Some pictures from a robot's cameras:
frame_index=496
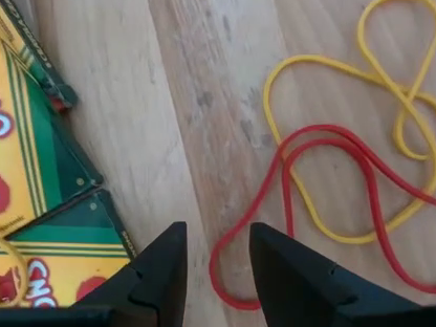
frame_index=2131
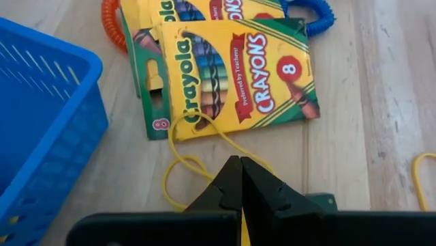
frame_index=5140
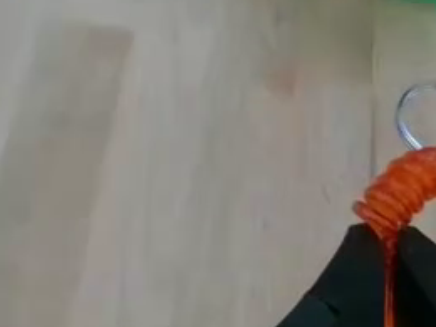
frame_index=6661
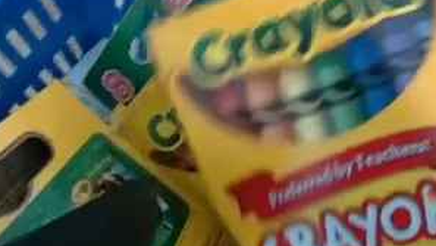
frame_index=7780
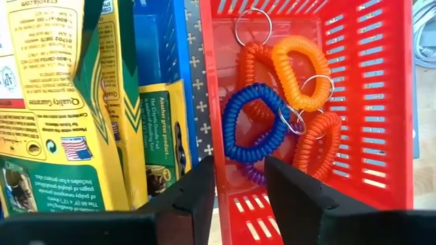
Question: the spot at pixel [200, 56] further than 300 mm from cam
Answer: No.

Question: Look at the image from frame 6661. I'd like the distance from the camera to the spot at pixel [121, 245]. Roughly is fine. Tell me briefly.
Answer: It's roughly 91 mm from the lens.

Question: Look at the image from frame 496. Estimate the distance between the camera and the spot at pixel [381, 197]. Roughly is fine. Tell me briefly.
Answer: The camera is 123 mm from the spot at pixel [381, 197].

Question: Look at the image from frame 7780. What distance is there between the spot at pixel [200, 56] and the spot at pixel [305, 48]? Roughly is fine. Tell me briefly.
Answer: Estimated: 82 mm.

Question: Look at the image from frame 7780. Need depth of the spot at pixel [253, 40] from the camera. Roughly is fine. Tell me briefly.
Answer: Roughly 173 mm from the viewpoint.

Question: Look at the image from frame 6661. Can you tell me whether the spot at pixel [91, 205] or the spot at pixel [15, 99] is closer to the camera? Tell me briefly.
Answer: That would be the spot at pixel [91, 205].

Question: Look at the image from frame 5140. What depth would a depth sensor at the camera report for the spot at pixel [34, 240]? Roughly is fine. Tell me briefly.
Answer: 279 mm or so.

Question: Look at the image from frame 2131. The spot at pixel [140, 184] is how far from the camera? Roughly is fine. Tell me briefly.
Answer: 129 mm.

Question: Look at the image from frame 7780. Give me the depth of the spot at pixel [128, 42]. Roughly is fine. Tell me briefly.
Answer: Roughly 102 mm from the viewpoint.

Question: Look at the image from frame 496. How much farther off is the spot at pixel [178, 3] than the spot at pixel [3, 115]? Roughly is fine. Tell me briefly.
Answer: That's about 22 mm.

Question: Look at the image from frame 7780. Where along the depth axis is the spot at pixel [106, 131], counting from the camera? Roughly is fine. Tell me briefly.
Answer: 89 mm or so.

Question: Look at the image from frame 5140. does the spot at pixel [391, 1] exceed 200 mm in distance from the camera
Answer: Yes.

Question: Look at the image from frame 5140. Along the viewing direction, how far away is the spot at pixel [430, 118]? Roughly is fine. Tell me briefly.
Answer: Its depth is about 306 mm.

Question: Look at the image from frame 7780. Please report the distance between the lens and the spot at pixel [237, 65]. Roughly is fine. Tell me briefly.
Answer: Around 172 mm.

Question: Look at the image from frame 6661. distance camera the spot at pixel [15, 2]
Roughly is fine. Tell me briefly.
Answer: Somewhere near 136 mm.

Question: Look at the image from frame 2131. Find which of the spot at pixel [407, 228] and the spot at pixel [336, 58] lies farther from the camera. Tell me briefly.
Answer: Farther: the spot at pixel [336, 58]

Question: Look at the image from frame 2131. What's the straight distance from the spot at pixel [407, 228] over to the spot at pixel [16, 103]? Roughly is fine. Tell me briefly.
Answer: Best guess: 187 mm.

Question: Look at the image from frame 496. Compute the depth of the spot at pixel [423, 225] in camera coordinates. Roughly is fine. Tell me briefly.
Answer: I'd estimate 122 mm.

